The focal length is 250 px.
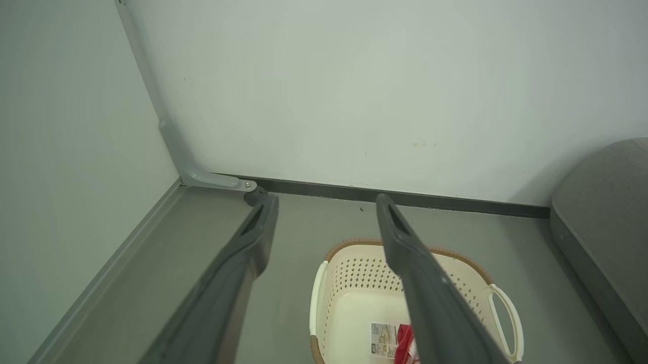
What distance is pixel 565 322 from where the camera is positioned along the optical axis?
0.493 meters

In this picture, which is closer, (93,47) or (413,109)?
(93,47)

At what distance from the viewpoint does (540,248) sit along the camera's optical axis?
2.069 feet

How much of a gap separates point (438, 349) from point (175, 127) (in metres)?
0.723

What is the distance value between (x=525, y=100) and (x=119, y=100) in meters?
0.818

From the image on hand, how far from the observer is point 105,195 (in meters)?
0.437

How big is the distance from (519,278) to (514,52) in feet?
1.642

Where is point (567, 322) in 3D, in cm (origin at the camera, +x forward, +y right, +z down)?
(49.4, 52.2, 27.7)

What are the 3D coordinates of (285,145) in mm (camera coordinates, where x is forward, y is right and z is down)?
(625, -102, -126)

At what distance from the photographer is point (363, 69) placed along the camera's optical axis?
1.613 feet

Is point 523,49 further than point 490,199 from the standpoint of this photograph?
No

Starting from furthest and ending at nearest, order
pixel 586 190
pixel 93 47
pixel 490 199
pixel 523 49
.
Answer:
pixel 490 199
pixel 586 190
pixel 523 49
pixel 93 47

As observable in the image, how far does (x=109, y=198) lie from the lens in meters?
0.447

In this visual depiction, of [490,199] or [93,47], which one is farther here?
[490,199]

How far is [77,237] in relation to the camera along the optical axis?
1.281ft

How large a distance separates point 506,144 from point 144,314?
870 mm

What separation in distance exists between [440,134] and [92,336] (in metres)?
0.824

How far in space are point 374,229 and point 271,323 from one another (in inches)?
13.22

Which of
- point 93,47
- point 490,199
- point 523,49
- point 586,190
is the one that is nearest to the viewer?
point 93,47

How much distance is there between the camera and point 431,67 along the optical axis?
477mm

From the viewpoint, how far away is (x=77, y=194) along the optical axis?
1.264 ft

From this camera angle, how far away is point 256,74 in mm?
514

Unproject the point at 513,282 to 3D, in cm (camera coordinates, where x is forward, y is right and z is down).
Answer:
(56.0, 44.3, 20.8)
